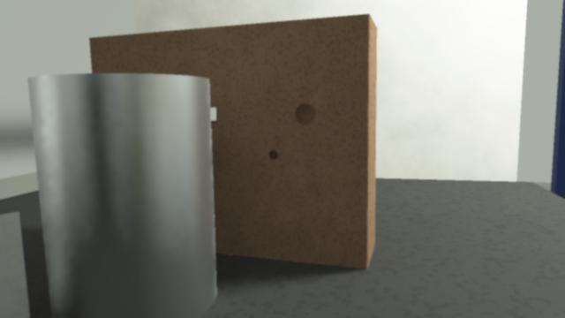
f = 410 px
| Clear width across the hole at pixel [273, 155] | 0.6 centimetres |
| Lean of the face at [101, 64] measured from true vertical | 0 degrees |
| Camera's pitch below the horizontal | 7 degrees |
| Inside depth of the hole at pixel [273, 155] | 0.5 centimetres |
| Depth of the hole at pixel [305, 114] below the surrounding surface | 0.4 centimetres |
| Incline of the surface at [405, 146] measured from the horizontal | 90 degrees |
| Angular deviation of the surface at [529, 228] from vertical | 90 degrees |
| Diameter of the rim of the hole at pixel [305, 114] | 1.3 centimetres |
